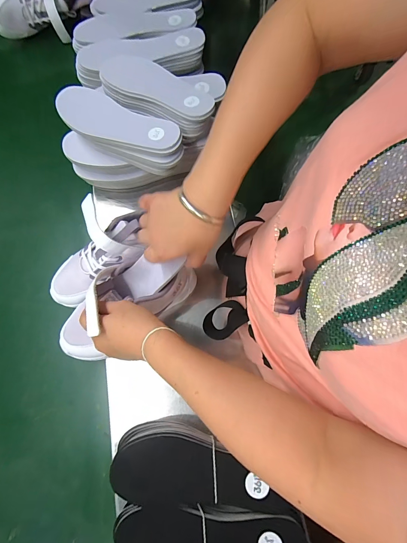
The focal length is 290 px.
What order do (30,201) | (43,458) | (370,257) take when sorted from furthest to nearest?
1. (30,201)
2. (43,458)
3. (370,257)

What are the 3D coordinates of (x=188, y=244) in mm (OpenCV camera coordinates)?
(-17, -28, 296)

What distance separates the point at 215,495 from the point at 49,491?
0.239 meters

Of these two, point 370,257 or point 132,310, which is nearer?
point 370,257

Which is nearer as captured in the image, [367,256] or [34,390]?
[367,256]

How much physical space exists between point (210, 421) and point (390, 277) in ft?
0.613

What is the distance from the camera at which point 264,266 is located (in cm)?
29.8

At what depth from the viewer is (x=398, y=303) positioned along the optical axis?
0.160 metres

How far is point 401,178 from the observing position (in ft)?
0.538

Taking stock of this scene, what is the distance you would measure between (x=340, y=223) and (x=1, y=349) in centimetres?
51.3

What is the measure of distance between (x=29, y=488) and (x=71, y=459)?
64 mm

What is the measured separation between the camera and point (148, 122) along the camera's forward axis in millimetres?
408

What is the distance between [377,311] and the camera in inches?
6.48

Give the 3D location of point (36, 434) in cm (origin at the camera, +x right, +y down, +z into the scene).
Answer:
(-24.9, 24.2, 41.0)

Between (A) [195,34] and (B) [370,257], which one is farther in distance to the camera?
(A) [195,34]

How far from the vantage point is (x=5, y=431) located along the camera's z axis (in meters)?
0.409

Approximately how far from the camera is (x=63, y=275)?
0.410m

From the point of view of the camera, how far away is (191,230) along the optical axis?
0.286 m

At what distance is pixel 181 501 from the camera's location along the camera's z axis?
33.7cm

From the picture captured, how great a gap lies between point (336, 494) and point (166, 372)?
0.522 feet

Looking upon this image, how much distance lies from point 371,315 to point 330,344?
0.093 ft

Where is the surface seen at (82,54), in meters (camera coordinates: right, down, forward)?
(-0.230, -0.408, 0.520)

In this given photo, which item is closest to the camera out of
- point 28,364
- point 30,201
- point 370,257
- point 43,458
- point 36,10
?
point 370,257
